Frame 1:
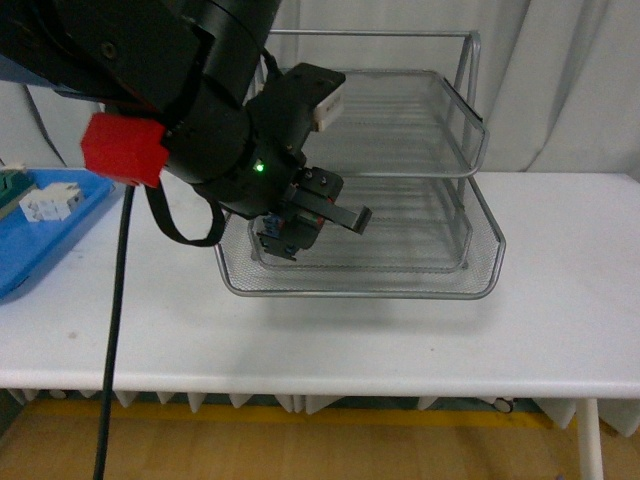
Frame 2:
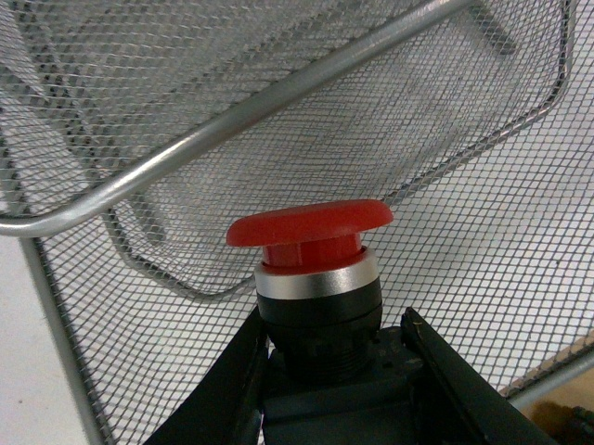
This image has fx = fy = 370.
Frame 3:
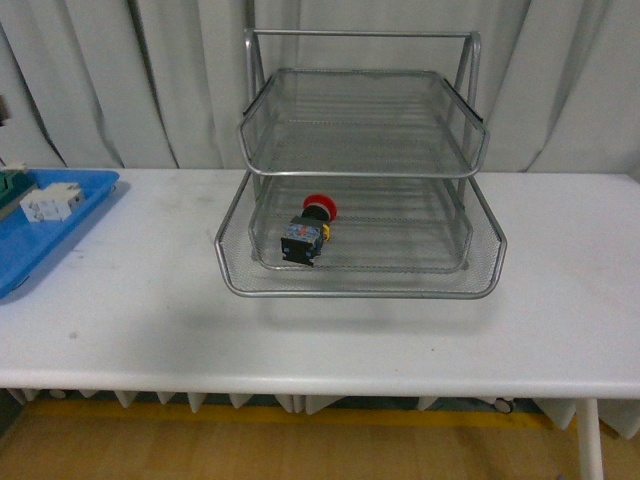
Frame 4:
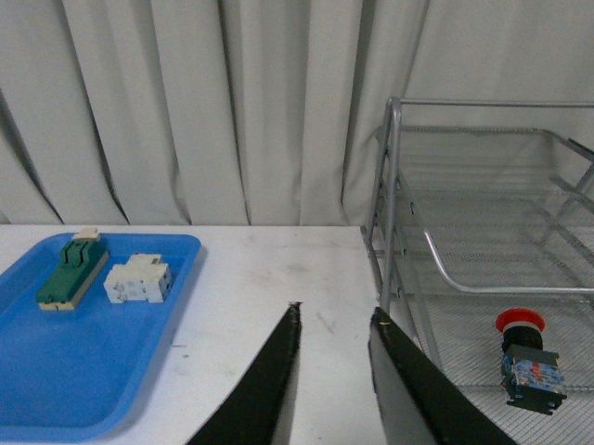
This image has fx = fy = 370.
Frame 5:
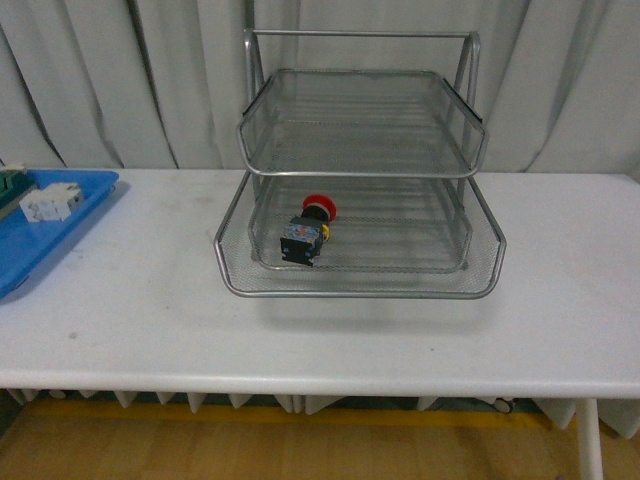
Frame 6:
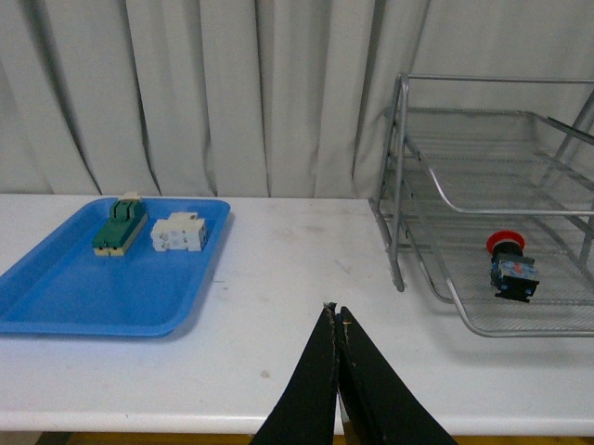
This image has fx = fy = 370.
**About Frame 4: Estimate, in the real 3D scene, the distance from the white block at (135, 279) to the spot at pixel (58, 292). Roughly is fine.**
The real-world distance between the white block at (135, 279) and the spot at pixel (58, 292) is approximately 0.10 meters.

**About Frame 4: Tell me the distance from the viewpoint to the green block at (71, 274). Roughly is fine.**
The green block at (71, 274) lies at roughly 0.51 meters from the camera.

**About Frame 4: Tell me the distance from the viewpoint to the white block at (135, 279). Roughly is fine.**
Relative to the camera, the white block at (135, 279) sits at a depth of 0.49 meters.

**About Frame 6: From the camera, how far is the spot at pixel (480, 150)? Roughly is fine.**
The spot at pixel (480, 150) is at a depth of 0.68 meters.

